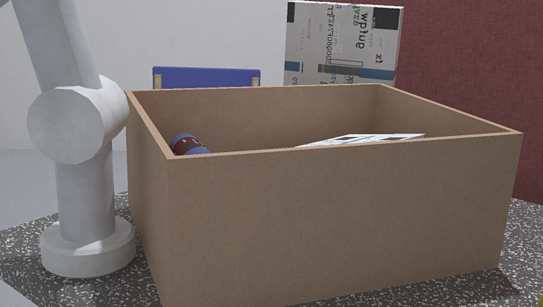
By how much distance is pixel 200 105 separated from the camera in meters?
0.778

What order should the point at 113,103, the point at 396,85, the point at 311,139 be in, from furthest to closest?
the point at 396,85
the point at 311,139
the point at 113,103

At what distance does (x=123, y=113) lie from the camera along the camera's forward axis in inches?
24.19

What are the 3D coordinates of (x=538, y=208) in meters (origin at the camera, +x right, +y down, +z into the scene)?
(0.414, 0.086, 0.856)

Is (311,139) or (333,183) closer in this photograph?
(333,183)

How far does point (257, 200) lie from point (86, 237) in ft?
0.706

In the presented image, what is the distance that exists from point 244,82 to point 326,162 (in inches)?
66.12

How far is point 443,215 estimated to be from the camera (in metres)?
0.613

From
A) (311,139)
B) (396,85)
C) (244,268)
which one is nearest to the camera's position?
(244,268)

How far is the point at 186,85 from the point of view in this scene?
2.166 meters

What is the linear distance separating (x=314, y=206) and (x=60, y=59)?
29.1 cm

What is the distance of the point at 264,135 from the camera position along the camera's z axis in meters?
0.828

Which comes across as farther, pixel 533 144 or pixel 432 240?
pixel 533 144

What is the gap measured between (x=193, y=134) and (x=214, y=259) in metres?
0.299

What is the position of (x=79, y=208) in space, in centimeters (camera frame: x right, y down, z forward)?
(-20.8, 6.0, 59.7)

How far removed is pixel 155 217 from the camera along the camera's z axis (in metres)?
0.564

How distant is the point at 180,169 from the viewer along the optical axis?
483mm

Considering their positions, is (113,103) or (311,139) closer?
(113,103)

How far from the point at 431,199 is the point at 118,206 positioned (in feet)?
1.440

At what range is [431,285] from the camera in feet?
2.047

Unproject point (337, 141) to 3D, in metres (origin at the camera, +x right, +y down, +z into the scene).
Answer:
(0.092, -0.018, 0.775)

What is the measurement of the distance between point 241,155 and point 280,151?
0.123 feet

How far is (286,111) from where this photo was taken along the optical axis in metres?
0.829
